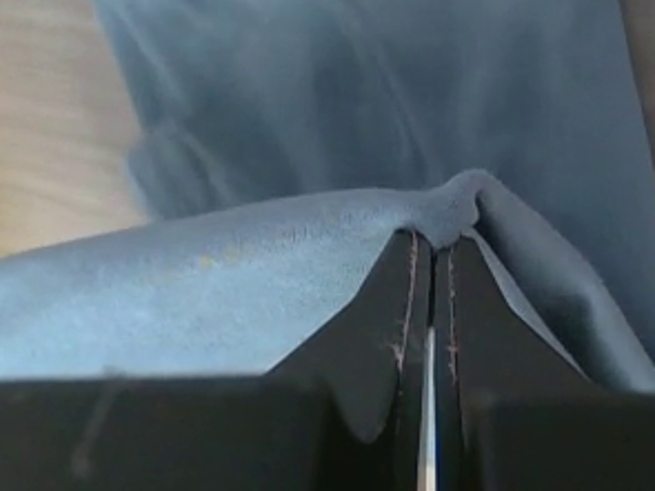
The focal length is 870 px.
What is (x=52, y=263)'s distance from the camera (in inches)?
9.97

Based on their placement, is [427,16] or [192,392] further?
[427,16]

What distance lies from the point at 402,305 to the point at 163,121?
29.1 cm

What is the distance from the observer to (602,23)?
9.30 inches

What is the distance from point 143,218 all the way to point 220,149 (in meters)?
0.09

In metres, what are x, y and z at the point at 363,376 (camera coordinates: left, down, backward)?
(-0.004, 0.012, -0.084)

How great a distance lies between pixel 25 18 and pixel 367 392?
38.3 centimetres

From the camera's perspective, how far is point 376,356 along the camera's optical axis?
89mm

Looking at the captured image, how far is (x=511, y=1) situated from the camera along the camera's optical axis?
0.25 metres

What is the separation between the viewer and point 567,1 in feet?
0.79

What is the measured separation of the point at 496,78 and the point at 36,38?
0.24m

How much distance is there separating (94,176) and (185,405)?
0.42 metres

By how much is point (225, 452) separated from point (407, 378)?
0.162 feet

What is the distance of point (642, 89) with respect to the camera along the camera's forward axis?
24.0cm

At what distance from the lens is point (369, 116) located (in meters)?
0.31

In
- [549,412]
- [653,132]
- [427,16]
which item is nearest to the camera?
[549,412]

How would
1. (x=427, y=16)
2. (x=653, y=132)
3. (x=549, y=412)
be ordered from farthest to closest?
(x=427, y=16), (x=653, y=132), (x=549, y=412)

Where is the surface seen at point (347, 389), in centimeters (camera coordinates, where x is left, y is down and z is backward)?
(-0.2, 1.3, -8.1)

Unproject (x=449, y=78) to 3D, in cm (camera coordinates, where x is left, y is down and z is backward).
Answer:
(-4.0, -5.4, -27.9)

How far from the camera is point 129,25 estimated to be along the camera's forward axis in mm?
363

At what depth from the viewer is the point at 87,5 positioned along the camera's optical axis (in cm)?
38.2

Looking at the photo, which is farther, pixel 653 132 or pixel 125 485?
pixel 653 132

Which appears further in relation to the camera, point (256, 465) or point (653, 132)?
point (653, 132)
